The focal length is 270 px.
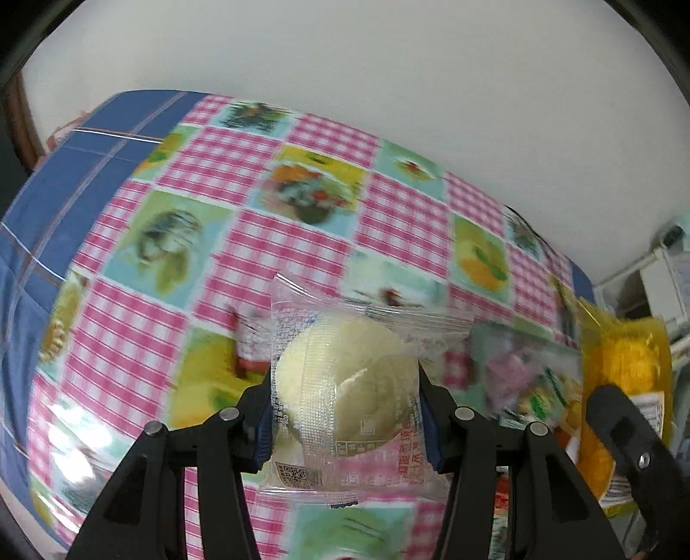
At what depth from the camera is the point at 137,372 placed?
165 mm

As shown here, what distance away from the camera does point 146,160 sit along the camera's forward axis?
23.6cm

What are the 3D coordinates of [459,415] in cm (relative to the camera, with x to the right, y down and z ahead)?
(3.7, 3.8, 7.2)

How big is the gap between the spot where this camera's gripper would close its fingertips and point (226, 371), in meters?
0.12

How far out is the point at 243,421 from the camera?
0.239 feet

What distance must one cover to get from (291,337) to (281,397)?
2.1 centimetres

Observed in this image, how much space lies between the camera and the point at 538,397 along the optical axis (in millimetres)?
234

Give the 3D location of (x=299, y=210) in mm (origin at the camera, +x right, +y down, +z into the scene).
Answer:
(-46, -90, 267)

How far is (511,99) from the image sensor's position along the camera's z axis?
24.8 cm

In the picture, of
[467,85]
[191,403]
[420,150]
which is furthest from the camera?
[420,150]

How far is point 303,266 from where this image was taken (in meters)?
0.25

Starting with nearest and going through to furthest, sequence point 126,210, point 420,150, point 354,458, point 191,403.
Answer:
point 354,458 < point 191,403 < point 126,210 < point 420,150

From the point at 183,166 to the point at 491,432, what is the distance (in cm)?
35.6

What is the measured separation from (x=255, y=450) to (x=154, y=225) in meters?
0.25

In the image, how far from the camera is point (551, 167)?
0.31 m

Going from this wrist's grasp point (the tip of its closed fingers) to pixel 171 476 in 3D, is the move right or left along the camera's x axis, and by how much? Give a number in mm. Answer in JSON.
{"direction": "left", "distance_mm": 49}

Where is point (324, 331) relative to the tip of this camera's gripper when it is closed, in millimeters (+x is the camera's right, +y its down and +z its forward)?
(-6, -23, -46)

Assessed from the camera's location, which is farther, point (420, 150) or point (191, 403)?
point (420, 150)

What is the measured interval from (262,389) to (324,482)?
0.133ft

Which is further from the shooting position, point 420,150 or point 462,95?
point 420,150

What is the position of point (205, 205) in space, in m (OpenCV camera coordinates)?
(-0.144, -0.094, 0.238)

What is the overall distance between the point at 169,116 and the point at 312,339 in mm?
436

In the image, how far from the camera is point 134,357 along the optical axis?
0.554 feet

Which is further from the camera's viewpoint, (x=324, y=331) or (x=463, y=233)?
(x=463, y=233)

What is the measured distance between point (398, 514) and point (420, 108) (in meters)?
0.50

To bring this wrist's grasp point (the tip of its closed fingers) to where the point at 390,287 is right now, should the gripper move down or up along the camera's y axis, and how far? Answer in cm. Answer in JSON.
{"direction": "up", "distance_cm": 4.3}

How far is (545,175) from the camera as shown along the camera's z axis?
0.33 m
